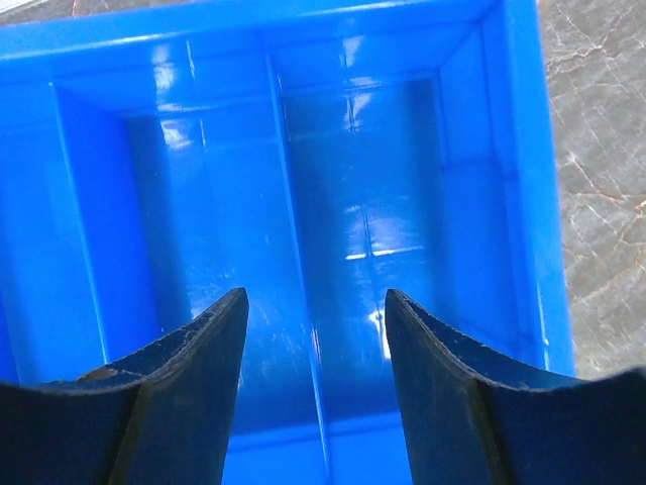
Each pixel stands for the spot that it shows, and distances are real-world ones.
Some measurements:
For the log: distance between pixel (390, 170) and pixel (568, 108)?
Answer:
10.7 cm
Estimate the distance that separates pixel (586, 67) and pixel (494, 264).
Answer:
13.8 cm
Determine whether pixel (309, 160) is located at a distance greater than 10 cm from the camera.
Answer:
Yes
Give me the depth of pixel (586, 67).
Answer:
21.5 cm
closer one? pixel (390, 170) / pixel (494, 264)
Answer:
Pixel (494, 264)
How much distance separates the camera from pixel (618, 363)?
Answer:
22.6 cm
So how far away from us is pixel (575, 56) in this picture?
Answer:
21.5 cm
